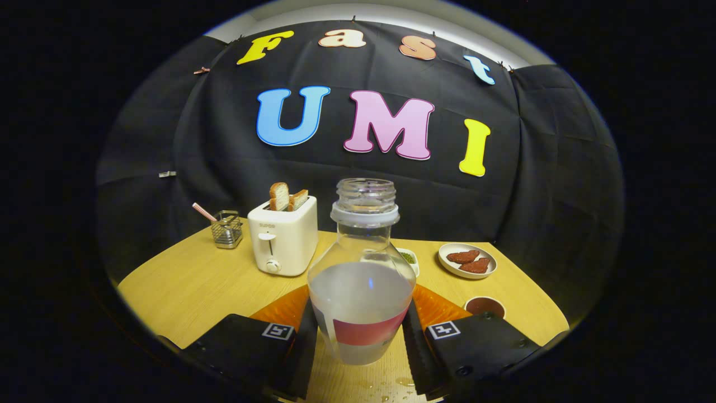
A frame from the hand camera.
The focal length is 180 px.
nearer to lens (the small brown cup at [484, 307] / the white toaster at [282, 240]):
small brown cup
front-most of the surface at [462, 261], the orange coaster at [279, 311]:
orange coaster at [279, 311]
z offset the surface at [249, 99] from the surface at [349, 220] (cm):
44.6
